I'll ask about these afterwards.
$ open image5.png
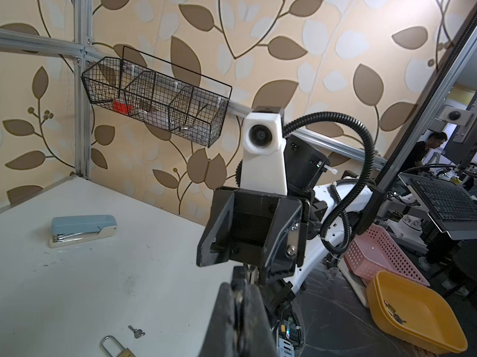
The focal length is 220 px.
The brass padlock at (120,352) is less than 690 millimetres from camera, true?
Yep
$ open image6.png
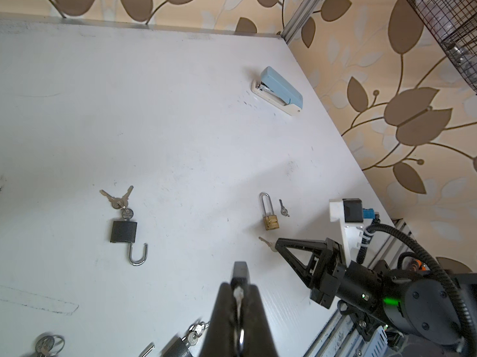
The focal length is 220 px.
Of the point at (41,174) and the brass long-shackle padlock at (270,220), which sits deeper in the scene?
The brass long-shackle padlock at (270,220)
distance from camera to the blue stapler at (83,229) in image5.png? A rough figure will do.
Roughly 577 millimetres
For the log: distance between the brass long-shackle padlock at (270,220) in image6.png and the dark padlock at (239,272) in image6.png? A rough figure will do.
Roughly 345 millimetres
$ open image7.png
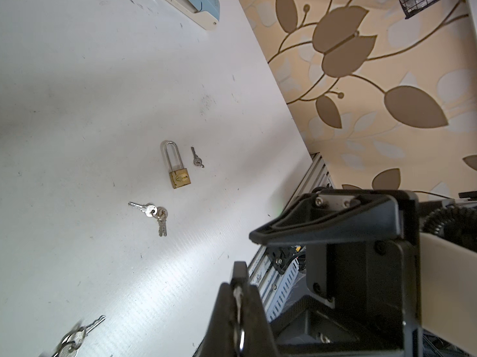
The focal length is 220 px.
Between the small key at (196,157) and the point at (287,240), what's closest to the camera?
The point at (287,240)
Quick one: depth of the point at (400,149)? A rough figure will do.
Roughly 597 millimetres
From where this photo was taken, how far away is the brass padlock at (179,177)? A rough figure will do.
Roughly 353 millimetres
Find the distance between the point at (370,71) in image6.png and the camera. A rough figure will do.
Roughly 659 millimetres
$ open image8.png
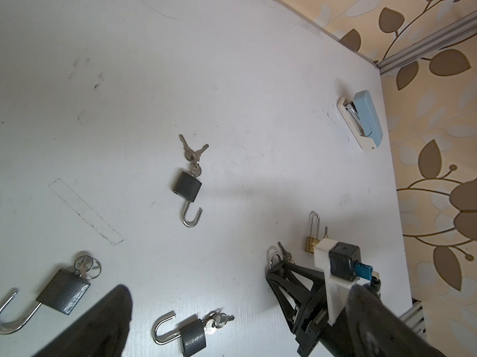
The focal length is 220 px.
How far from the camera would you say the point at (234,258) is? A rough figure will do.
Roughly 329 millimetres
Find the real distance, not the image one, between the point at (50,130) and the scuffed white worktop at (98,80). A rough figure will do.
Roughly 76 millimetres
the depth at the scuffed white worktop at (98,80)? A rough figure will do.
Roughly 260 millimetres
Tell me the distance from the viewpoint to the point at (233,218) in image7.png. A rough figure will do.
Roughly 427 millimetres
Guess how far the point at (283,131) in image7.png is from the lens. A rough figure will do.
Roughly 602 millimetres
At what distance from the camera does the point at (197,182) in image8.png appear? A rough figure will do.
Roughly 299 millimetres
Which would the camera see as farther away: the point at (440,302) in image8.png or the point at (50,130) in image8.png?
The point at (440,302) in image8.png
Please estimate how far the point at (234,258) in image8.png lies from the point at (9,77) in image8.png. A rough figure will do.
Roughly 324 millimetres
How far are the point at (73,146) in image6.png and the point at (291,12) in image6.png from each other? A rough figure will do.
Roughly 760 millimetres
